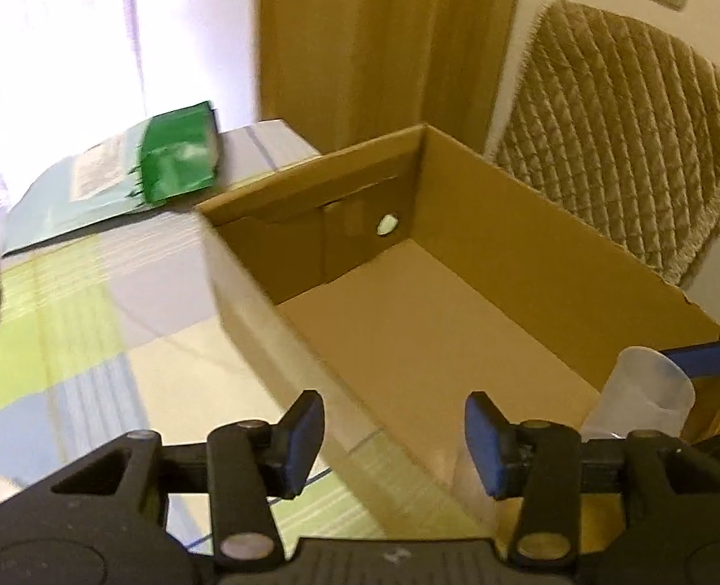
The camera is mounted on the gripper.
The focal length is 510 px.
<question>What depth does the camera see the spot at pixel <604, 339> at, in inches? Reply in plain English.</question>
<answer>Somewhere near 14.0 in.</answer>
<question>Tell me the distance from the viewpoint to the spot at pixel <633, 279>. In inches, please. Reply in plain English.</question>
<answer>The camera is 12.2 in from the spot at pixel <633, 279>.</answer>
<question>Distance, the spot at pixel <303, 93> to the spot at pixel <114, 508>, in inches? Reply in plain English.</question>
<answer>Estimated: 26.8 in.</answer>
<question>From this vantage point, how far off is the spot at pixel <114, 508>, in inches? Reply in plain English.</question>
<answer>The depth is 2.6 in.</answer>
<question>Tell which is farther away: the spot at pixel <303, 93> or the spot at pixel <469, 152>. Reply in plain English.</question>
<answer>It's the spot at pixel <303, 93>.</answer>
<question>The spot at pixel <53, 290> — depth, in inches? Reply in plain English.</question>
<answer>Estimated at 16.8 in.</answer>
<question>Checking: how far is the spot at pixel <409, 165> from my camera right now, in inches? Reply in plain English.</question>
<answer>16.8 in from the camera.</answer>
